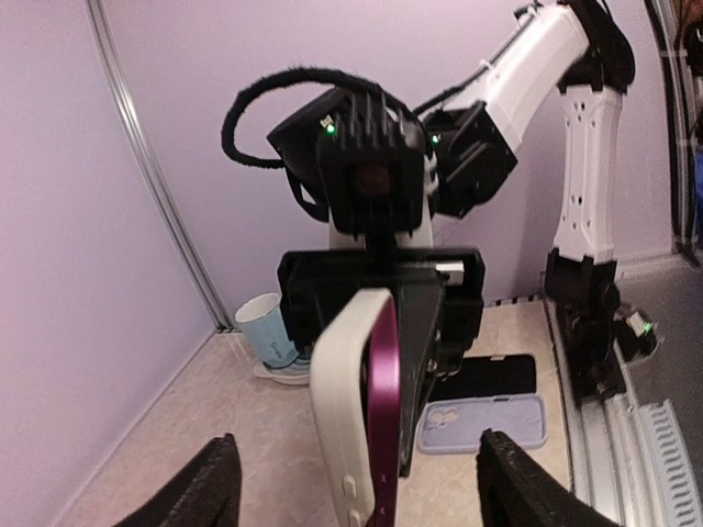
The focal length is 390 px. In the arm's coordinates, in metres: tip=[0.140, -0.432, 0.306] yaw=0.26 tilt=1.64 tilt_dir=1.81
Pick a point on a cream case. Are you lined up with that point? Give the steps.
Cream case: at (337, 405)
Spot straight below the gripper: (357, 455)
Offset right in the image ~ 0.003 m
Offset up in the image ~ -0.007 m (as if seen from straight overhead; perspective puts the point's pixel above the landing spot)
Image right, in the arm's axes = (cos(yaw), sin(yaw)) = (cos(0.26), sin(0.26)) = (0.966, 0.257)
Image up, in the arm's axes = (-sin(yaw), cos(yaw)) = (-0.257, 0.966)
Move = offset right * image right + offset up * image up = 0.003 * (0.966, 0.257) + (-0.007) * (-0.257, 0.966) = (0.005, -0.006) m
New position = tip + move = (0.140, -0.432) + (0.005, -0.006) = (0.145, -0.438) m
Distance to move = sqrt(0.005**2 + (-0.006)**2) = 0.008 m
Lined up (within 0.02 m)? 0.008 < 0.02, so yes
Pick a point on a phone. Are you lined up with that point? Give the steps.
Phone: at (381, 418)
Spot straight below the gripper: (357, 455)
Offset right in the image ~ 0.012 m
Offset up in the image ~ -0.007 m (as if seen from straight overhead; perspective puts the point's pixel above the landing spot)
Image right, in the arm's axes = (cos(yaw), sin(yaw)) = (cos(0.26), sin(0.26)) = (0.966, 0.257)
Image up, in the arm's axes = (-sin(yaw), cos(yaw)) = (-0.257, 0.966)
Move = offset right * image right + offset up * image up = 0.012 * (0.966, 0.257) + (-0.007) * (-0.257, 0.966) = (0.013, -0.004) m
New position = tip + move = (0.140, -0.432) + (0.013, -0.004) = (0.153, -0.436) m
Distance to move = sqrt(0.013**2 + (-0.004)**2) = 0.014 m
Lined up (within 0.02 m)? 0.014 < 0.02, so yes
